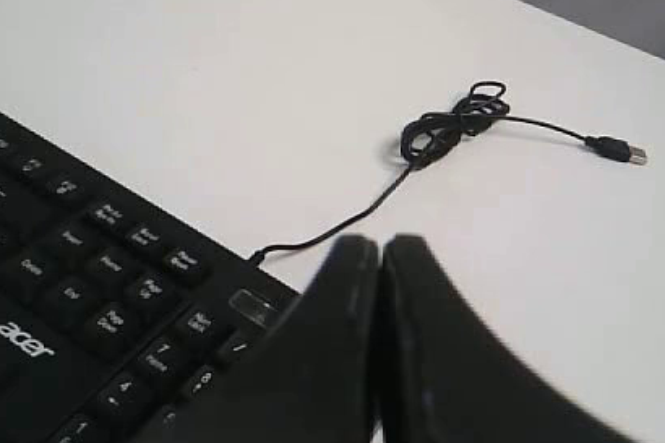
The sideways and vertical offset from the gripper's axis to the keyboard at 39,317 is 4.5 inches to the left and 3.6 inches down.
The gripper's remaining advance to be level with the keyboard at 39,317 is 5.4 inches.
